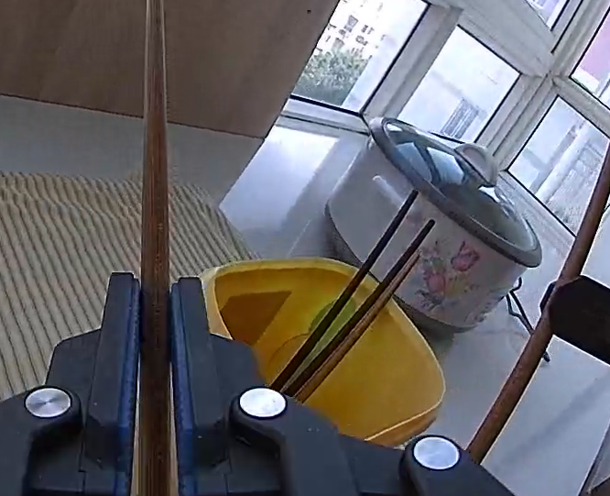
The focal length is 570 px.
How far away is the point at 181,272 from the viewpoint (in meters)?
0.483

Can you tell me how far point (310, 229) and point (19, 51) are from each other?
40.2cm

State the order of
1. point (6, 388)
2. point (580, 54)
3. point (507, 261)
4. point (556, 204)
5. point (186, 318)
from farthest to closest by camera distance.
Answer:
1. point (556, 204)
2. point (580, 54)
3. point (507, 261)
4. point (6, 388)
5. point (186, 318)

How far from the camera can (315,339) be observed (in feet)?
1.068

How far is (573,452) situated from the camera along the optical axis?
67.9 centimetres

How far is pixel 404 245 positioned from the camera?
60.3 centimetres

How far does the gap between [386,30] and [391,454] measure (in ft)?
3.584

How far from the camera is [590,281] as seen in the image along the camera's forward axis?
152 millimetres

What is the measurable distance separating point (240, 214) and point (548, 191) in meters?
1.429

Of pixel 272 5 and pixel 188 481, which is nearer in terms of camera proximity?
pixel 188 481

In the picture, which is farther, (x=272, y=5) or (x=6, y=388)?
(x=272, y=5)

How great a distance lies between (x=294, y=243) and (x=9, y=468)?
1.946 feet

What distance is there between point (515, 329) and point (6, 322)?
2.522 ft

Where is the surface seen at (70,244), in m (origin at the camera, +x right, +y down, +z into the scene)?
(-0.183, 0.000, 0.417)

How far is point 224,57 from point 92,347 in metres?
0.656

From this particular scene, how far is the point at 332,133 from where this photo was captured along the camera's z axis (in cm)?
107.4

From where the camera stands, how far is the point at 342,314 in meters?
0.341

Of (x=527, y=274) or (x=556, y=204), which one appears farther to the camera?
(x=556, y=204)

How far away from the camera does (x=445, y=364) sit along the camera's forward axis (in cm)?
65.0

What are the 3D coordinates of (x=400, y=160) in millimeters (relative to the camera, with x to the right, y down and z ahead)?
(104, -89, 597)

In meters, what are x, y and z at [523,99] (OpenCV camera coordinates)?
(0.714, -0.427, 1.662)

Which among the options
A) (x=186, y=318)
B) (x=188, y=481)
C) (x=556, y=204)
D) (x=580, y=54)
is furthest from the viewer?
(x=556, y=204)

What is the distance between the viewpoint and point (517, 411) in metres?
0.671
